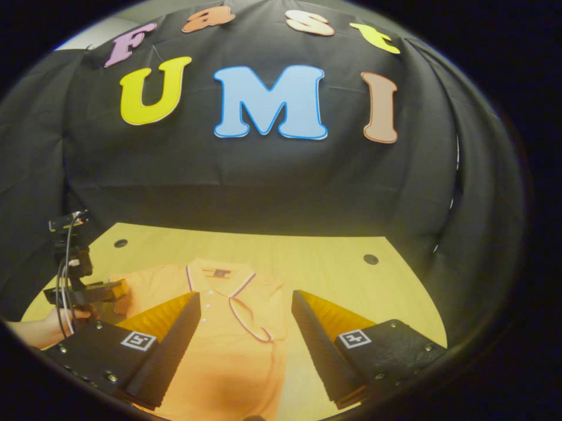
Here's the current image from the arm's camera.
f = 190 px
Distance from camera to the point at column 108, row 205: does it exceed 100cm?
(A) No
(B) Yes
=> A
For the point at column 171, row 336 and the point at column 229, row 211, which is farther from the camera?
(A) the point at column 229, row 211
(B) the point at column 171, row 336
=> A
Tell me the distance from the viewpoint to the point at column 136, row 296.
(A) 52cm
(B) 29cm
=> B
Which of the point at column 188, row 282 and the point at column 223, row 196 is at the greater distance from the camera?
(A) the point at column 223, row 196
(B) the point at column 188, row 282
=> A
what's the real distance the point at column 188, row 282 to the point at column 136, row 296
(A) 14cm
(B) 2cm
(C) 8cm
(D) 4cm
=> A
